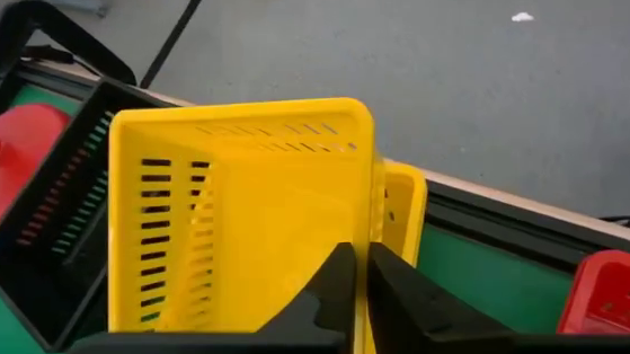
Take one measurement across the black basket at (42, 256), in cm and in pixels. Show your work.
Physical span ≈ 16.2 cm
Opposite edges: (29, 330), (101, 81)
Apparent span = √((101 - 29)² + (330 - 81)²) = 259 px
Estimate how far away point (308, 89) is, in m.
1.340
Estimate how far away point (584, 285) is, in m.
0.129
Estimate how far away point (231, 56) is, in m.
1.527
